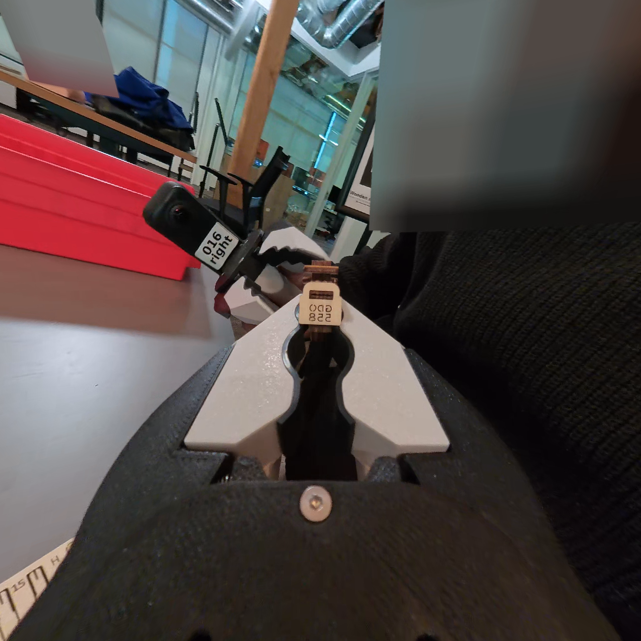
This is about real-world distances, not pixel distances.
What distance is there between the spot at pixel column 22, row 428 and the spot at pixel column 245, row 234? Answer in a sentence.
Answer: A straight line from the spot at pixel column 22, row 428 to the spot at pixel column 245, row 234 would be 75.4 inches long.
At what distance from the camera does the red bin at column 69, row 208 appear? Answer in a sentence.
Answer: From the viewpoint of this photo, the red bin at column 69, row 208 is 11.4 inches away.
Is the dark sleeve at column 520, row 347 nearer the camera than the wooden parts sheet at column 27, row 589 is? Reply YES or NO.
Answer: NO
